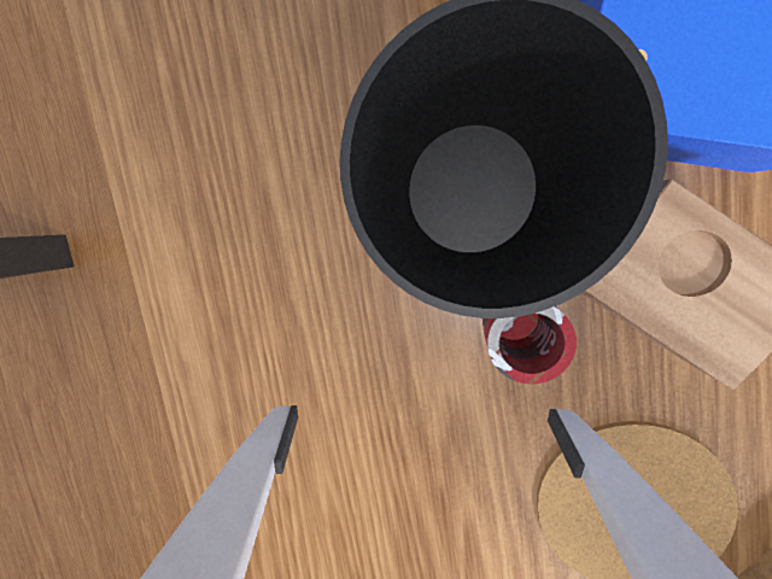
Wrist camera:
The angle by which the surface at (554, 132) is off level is 86°.
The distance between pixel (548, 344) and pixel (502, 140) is 10cm.
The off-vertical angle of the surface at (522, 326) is 90°.
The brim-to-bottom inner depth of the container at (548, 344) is 4cm.
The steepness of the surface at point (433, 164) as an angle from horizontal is 0°.
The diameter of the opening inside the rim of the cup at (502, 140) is 7cm.
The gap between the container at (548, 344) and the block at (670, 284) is 1cm.
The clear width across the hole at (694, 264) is 2cm.
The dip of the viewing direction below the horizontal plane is 77°.
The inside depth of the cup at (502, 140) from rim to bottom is 10cm.
